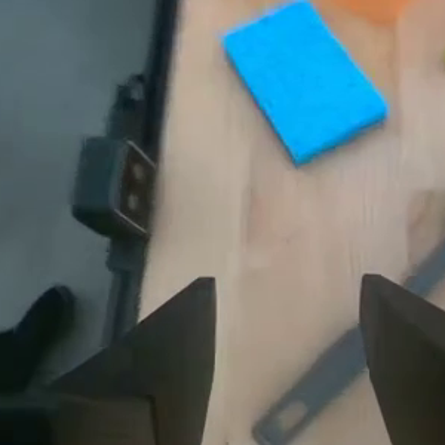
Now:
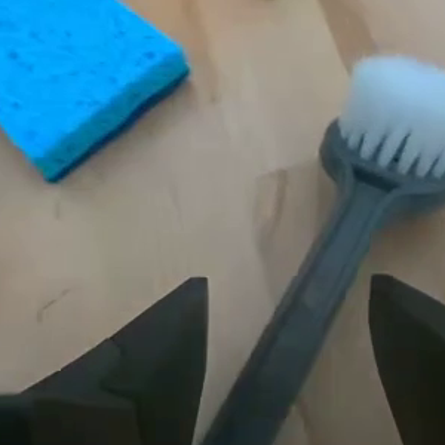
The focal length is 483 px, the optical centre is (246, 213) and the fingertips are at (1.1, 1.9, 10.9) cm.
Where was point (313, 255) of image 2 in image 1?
[440, 247]
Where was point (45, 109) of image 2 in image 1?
[305, 127]
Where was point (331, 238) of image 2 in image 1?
out of view
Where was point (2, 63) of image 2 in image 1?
[281, 90]
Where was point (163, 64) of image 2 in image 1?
[375, 116]
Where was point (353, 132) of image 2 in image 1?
out of view
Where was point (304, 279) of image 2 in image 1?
[433, 257]
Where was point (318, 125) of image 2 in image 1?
out of view
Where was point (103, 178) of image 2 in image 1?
[325, 170]
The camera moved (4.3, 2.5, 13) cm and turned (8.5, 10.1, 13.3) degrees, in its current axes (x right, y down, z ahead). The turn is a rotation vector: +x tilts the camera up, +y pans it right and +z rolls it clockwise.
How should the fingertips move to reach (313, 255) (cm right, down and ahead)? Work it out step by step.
In image 1: (440, 247)
Lens distortion: too large to triangulate
Estimated depth ~ 12.1 cm
Right of the camera = (x - centre x) * depth / focal length = (313 - 246) * 12.1 / 483 = 1.7 cm
Down from the camera = (y - centre y) * depth / focal length = (255 - 213) * 12.1 / 483 = 1.1 cm
Offset = (right, down, depth) - fingertips = (1.7, 1.1, 12.1) - (1.1, 1.9, 10.9) = (0.6, -0.8, 1.2) cm
Between the fingers? maybe
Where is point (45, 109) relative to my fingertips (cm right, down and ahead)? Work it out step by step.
In image 1: (305, 127)
Lens distortion: small
With the camera's turn undone = (305, 127) rotated by (-8.5, -10.1, -13.3) degrees = (207, 198)
Parallax in x = 207 - 45 = 162 px
Pixels from centre = 207 - 246 = -39 px
Depth = (focal length * move right - pixels from centre * move ahead) / parallax = (483 * 4.3 - (-39) * 13) / 162 = (2076.9 - (-507)) / 162 = 2583.9 / 162 = 16.0 cm
Right of the camera = (x - centre x) * depth / focal length = (45 - 246) * 16.0 / 483 = -6.7 cm
Down from the camera = (y - centre y) * depth / focal length = (109 - 213) * 16.0 / 483 = -3.4 cm
Offset = (right, down, depth) - fingertips = (-6.7, -3.4, 16.0) - (1.1, 1.9, 10.9) = (-7.8, -5.3, 5.1) cm
Between the fingers? no
